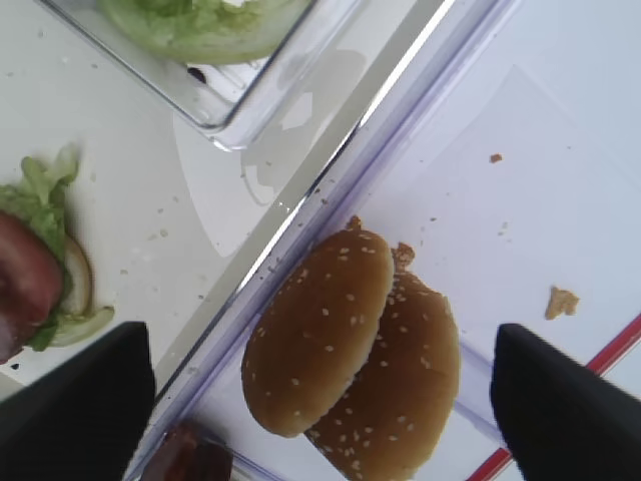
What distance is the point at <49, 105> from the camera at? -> 235 millimeters
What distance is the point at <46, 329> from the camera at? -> 244 millimeters
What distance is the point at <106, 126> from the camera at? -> 237 millimeters
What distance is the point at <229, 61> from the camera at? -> 217 millimeters
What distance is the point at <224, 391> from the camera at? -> 280 millimeters
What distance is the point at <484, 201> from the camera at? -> 242 millimeters
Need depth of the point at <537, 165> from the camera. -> 236 millimeters
